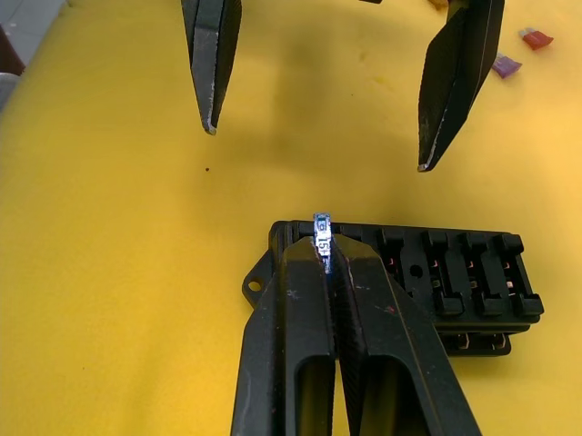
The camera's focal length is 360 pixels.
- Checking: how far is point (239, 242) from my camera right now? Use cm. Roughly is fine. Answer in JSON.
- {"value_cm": 14}
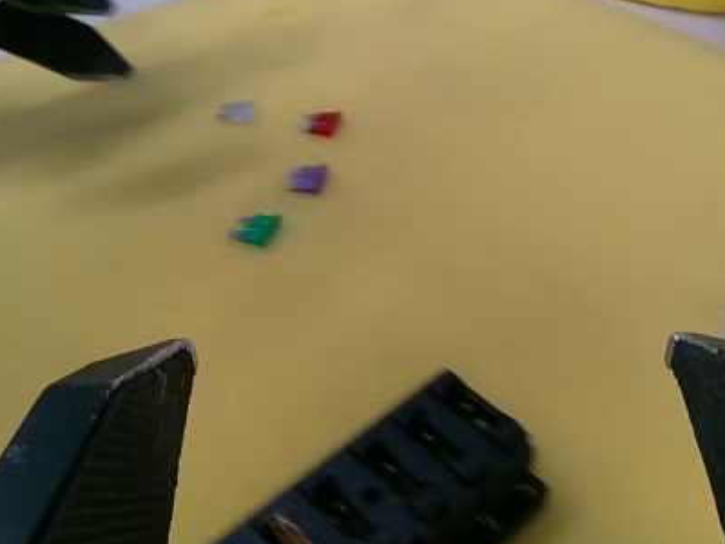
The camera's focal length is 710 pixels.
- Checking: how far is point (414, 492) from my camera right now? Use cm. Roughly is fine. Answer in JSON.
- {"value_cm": 18}
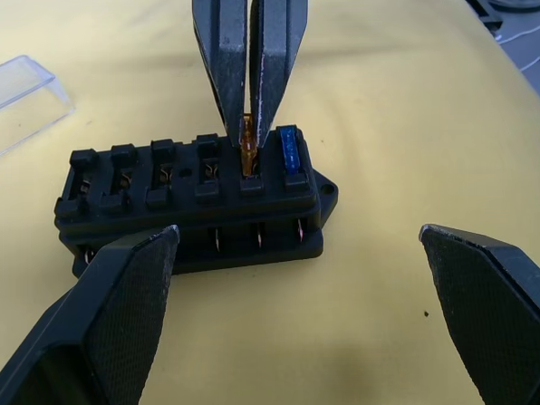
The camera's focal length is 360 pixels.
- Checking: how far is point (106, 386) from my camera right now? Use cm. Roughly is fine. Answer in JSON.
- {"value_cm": 6}
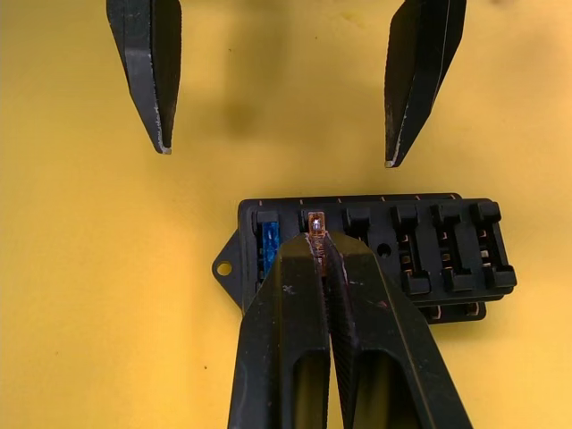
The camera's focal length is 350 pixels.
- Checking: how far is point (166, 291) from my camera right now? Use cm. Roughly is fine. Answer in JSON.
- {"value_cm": 13}
